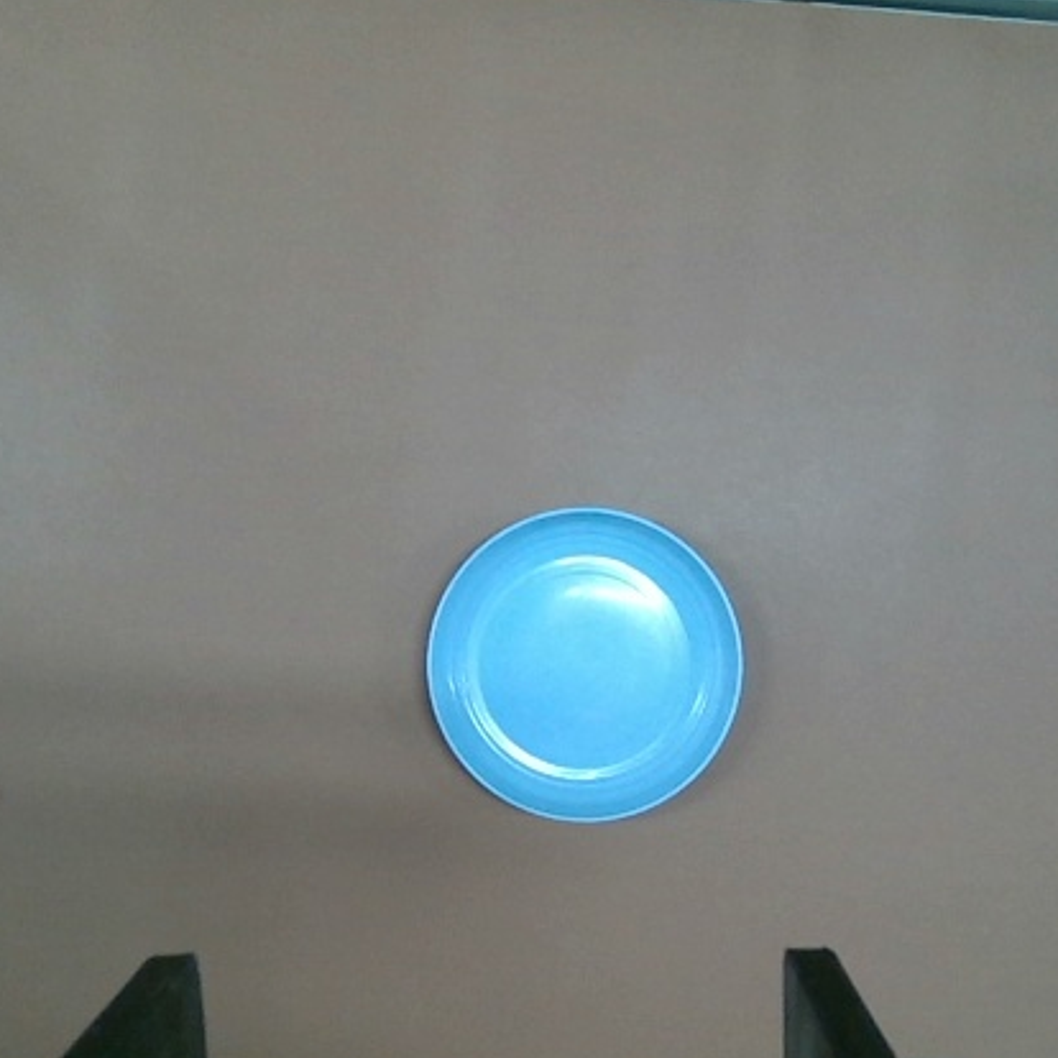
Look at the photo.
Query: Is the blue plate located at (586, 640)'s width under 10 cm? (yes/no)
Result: No.
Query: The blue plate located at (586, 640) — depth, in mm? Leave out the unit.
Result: 636
